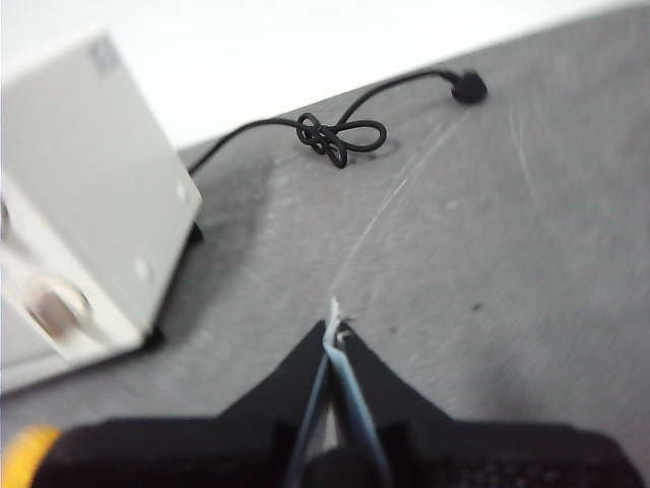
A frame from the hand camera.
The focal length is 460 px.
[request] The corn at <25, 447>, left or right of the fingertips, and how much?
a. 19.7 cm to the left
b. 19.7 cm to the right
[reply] a
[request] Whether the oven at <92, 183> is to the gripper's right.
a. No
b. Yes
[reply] a
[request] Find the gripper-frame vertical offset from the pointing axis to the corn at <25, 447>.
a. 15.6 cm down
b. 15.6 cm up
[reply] a
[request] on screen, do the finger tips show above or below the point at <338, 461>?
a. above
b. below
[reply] a
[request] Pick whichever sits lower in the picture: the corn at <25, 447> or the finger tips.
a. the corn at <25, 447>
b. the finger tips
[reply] a
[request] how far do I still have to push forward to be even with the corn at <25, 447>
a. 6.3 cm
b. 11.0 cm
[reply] b
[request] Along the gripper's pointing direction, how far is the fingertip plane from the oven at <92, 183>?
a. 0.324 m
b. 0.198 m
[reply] b
